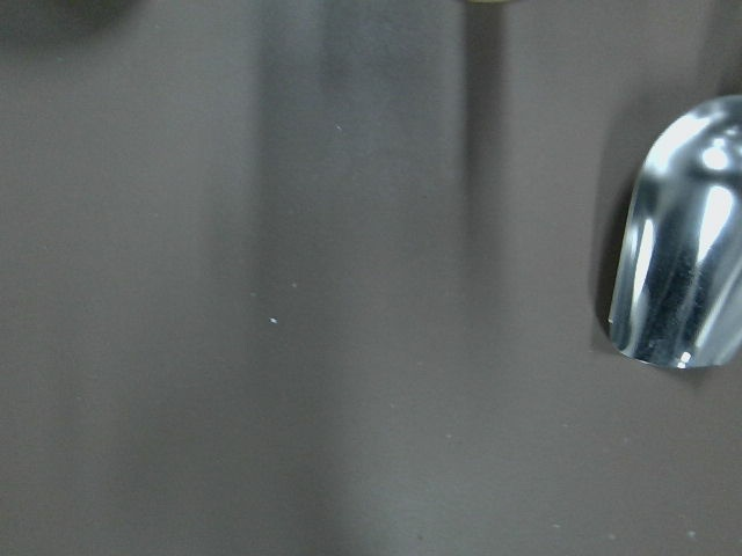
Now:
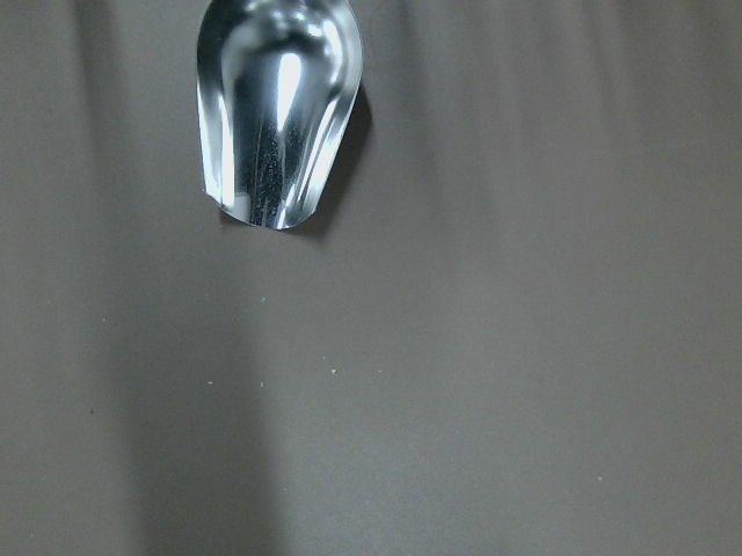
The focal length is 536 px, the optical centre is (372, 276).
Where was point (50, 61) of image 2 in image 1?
[436, 149]
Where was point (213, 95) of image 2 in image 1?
[642, 225]
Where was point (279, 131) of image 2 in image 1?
[694, 268]
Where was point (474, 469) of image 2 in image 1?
out of view
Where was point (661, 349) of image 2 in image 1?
out of view
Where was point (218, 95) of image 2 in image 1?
[646, 226]
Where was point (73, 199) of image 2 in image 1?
[441, 300]
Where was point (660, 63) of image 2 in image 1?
out of view
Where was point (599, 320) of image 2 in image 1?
out of view
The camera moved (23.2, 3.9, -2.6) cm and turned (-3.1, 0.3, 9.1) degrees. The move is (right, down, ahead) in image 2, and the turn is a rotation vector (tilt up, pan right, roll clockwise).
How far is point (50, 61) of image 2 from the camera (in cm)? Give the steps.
Match in image 1: (436, 149)
Lens distortion: small
With the camera's turn undone = (436, 149) rotated by (3.1, -0.3, -9.1) degrees = (411, 110)
Parallax in x = 411 - 50 = 361 px
Pixels from centre = 411 - 372 = 39 px
Depth = (focal length × move right - pixels from centre × move ahead) / parallax = (536 × 23.2 - 39 × (-2.6)) / 361 = (12435.2 - (-101.4)) / 361 = 12536.6 / 361 = 34.7 cm
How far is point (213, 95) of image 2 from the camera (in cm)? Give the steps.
Match in image 1: (642, 225)
Lens distortion: small
With the camera's turn undone = (642, 225) rotated by (3.1, -0.3, -9.1) degrees = (627, 154)
Parallax in x = 627 - 213 = 414 px
Pixels from centre = 627 - 372 = 255 px
Depth = (focal length × move right - pixels from centre × move ahead) / parallax = (536 × 23.2 - 255 × (-2.6)) / 414 = (12435.2 - (-663)) / 414 = 13098.2 / 414 = 31.6 cm
